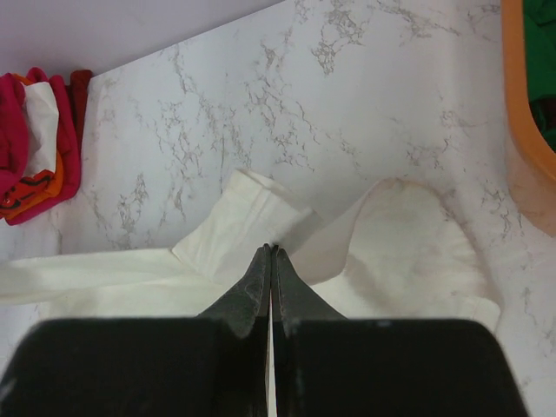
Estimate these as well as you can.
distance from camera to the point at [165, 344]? 32 millimetres
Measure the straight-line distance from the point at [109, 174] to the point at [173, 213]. 169 millimetres
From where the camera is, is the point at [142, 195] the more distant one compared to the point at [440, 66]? Yes
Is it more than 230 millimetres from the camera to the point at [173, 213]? Yes
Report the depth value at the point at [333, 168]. 380 millimetres
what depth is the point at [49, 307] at 533 millimetres
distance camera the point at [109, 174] 557 millimetres
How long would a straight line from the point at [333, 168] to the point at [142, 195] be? 296 millimetres
